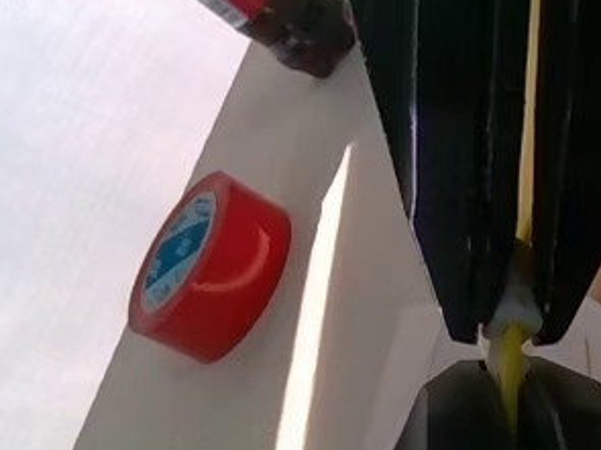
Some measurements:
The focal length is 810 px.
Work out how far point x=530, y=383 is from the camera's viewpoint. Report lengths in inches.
3.1
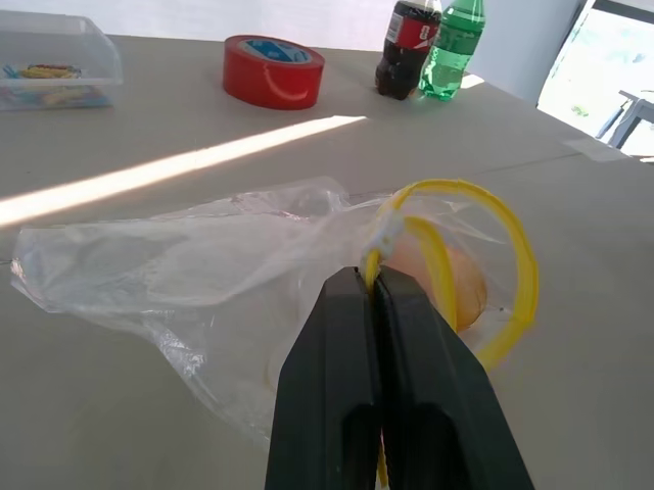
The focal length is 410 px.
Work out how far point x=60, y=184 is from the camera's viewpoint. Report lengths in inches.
10.1
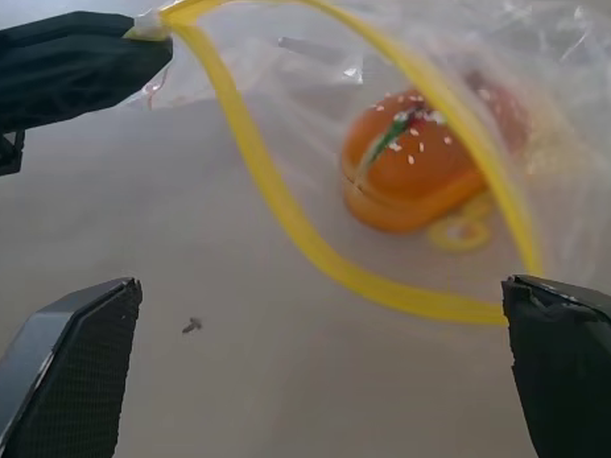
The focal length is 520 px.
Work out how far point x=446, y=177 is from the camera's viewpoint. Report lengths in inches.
8.1
